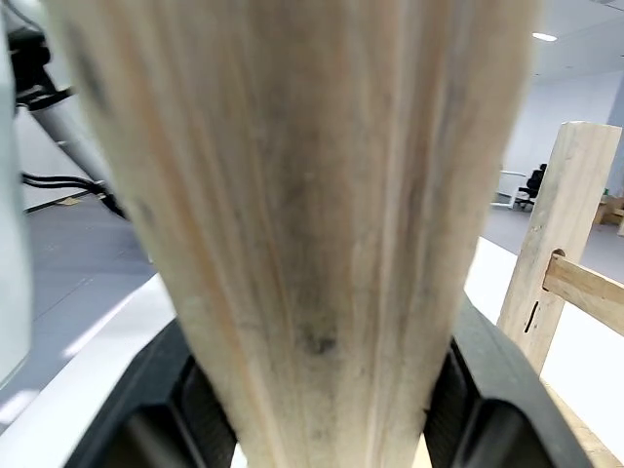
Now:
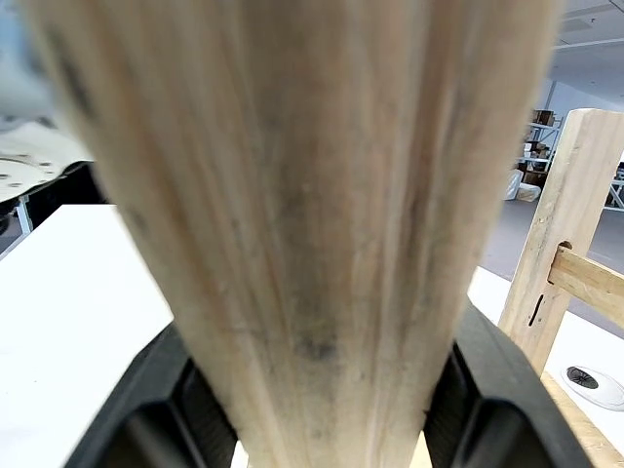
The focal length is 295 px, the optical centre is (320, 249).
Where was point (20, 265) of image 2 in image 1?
hidden
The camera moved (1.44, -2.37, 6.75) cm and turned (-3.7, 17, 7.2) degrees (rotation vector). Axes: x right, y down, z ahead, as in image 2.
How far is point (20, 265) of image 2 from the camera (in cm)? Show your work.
In image 1: hidden, so can't triangulate
Depth by eye ~ 41.2 cm
